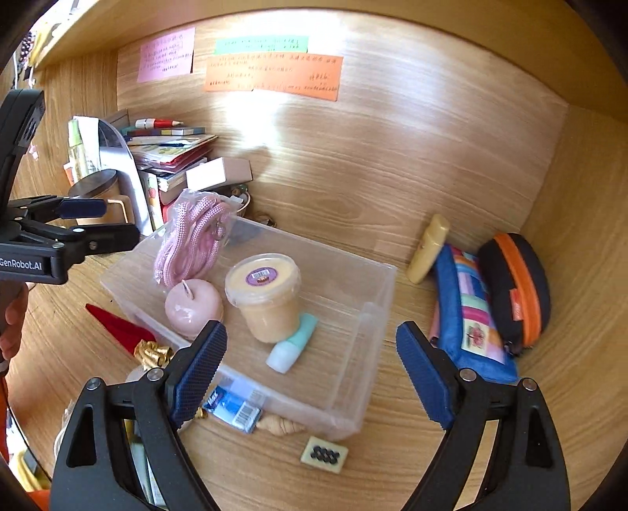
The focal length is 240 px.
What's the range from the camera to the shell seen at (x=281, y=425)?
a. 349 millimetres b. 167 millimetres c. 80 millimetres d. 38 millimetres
b
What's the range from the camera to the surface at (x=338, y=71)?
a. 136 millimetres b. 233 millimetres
b
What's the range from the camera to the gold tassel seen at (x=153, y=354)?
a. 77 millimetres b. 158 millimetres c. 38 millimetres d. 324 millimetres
b
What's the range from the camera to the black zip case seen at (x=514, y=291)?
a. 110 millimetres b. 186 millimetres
b
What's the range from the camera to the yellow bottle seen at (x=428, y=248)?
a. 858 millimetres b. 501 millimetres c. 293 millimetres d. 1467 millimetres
c
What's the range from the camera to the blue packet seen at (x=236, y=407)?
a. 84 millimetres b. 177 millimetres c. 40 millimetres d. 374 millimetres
b
